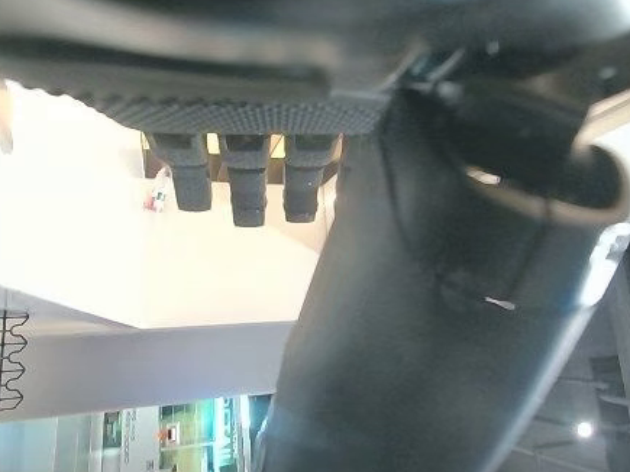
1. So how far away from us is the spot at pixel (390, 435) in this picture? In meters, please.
0.069 meters
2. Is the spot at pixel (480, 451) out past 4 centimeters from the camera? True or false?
true
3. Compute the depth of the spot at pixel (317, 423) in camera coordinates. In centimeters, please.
7.3 centimeters
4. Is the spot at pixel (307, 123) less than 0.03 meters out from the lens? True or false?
false
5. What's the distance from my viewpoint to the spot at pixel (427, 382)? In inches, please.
2.5 inches
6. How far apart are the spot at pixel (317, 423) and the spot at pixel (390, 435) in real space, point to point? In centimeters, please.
1.2 centimeters
